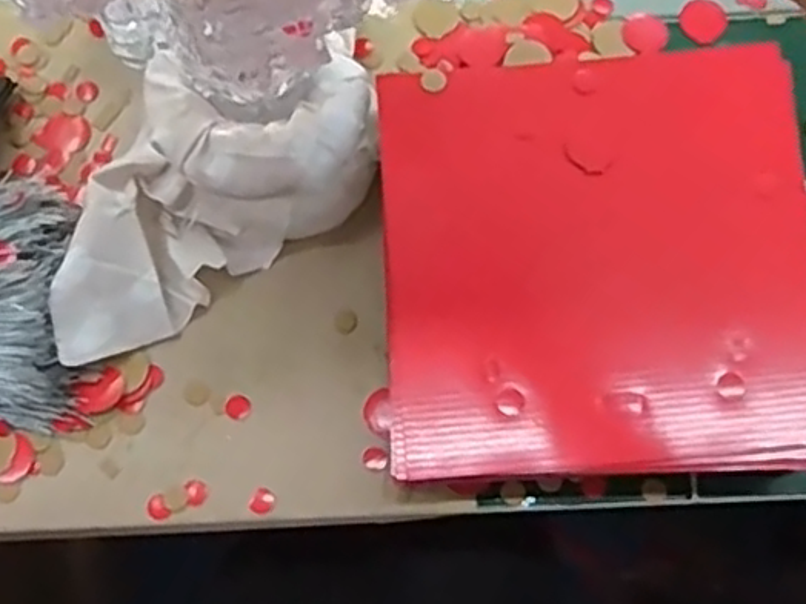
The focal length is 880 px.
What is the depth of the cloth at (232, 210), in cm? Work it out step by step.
Edges: (49, 302), (371, 82)
Physical span ≈ 21.9 cm
Span in the image = √((371 - 49)² + (302 - 82)²) = 390 px
Depth = focal length × physical span / span in the image = 880 × 21.9 / 390 = 49.4 cm
